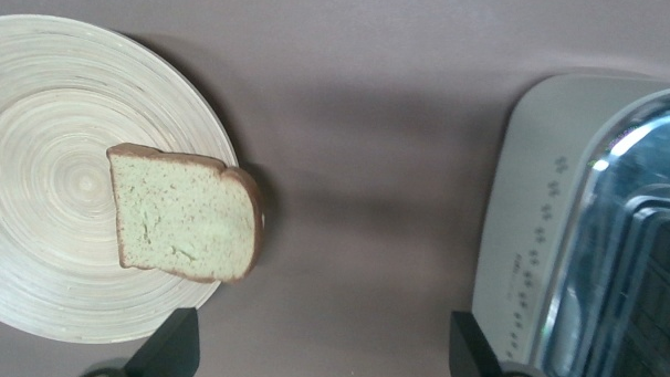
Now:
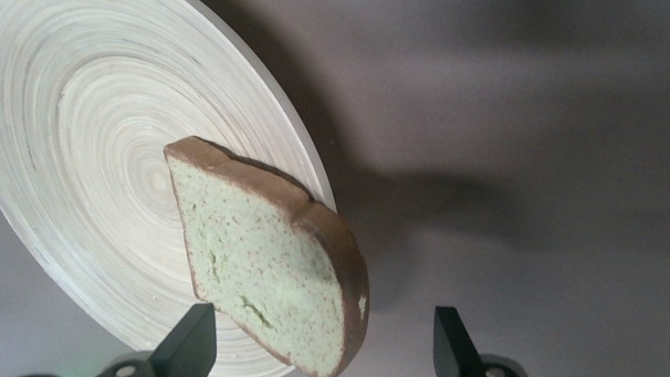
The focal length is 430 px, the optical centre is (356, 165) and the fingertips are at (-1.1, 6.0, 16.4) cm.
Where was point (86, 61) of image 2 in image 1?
[32, 92]
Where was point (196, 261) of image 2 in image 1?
[127, 234]
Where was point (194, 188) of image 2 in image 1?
[134, 174]
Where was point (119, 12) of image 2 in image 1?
[82, 58]
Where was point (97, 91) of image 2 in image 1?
[37, 115]
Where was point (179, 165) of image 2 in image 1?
[122, 159]
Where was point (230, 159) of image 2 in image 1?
[161, 152]
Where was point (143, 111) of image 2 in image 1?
[80, 128]
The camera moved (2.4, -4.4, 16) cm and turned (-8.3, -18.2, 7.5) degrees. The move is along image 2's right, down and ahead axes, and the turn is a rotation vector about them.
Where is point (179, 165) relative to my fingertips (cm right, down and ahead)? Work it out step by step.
Match in image 1: (122, 159)
Lens distortion: small
Corrected for the turn = (122, 159) rotated by (8.3, 18.2, -7.5) degrees = (273, 119)
Parallax in x = 273 − 179 = 94 px
Pixels from centre = 273 − 356 = -83 px
Depth = (focal length × move right − pixels from centre × move ahead) ÷ parallax = (430 × 2.4 − (-83) × 16) ÷ 94 = (1032 − (-1328)) ÷ 94 = 2360 ÷ 94 = 25.1 cm
Right of the camera = (x − centre x) × depth ÷ focal length = (179 − 356) × 25.1 ÷ 430 = -10.3 cm
Down from the camera = (y − centre y) × depth ÷ focal length = (165 − 165) × 25.1 ÷ 430 = 0.0 cm
Offset = (right, down, depth) − fingertips = (-10.3, 0.0, 25.1) − (-1.1, 6.0, 16.4) = (-9.2, -6.0, 8.7) cm
If I closed now, would that point be between the fingertips? no
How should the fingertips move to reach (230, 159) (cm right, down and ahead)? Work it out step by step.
Match in image 1: (161, 152)
Lens distortion: small
Corrected for the turn = (161, 152) rotated by (8.3, 18.2, -7.5) degrees = (304, 108)
Parallax in x = 304 − 230 = 74 px
Pixels from centre = 304 − 356 = -52 px
Depth = (focal length × move right − pixels from centre × move ahead) ÷ parallax = (430 × 2.4 − (-52) × 16) ÷ 74 = (1032 − (-832)) ÷ 74 = 1864 ÷ 74 = 25.2 cm
Right of the camera = (x − centre x) × depth ÷ focal length = (230 − 356) × 25.2 ÷ 430 = -7.4 cm
Down from the camera = (y − centre y) × depth ÷ focal length = (159 − 165) × 25.2 ÷ 430 = -0.4 cm
Offset = (right, down, depth) − fingertips = (-7.4, -0.4, 25.2) − (-1.1, 6.0, 16.4) = (-6.3, -6.4, 8.8) cm
If I closed now, would that point be between the fingertips? no
